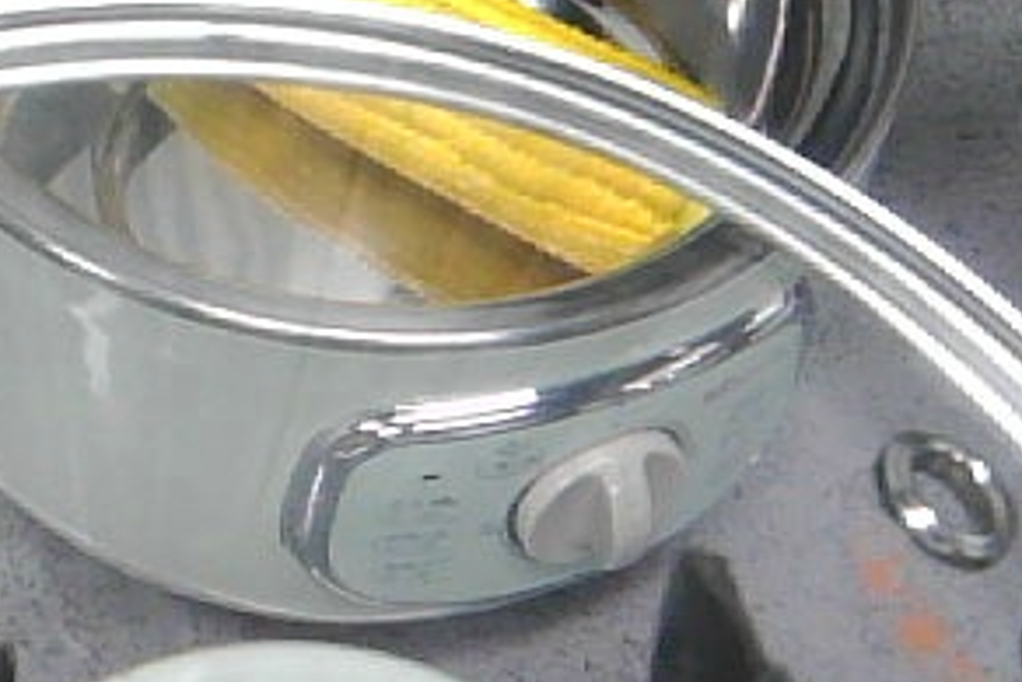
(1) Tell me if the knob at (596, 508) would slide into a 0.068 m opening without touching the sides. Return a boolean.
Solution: True
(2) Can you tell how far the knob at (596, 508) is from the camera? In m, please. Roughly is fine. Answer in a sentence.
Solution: The knob at (596, 508) has a depth from the camera of 0.35 m.
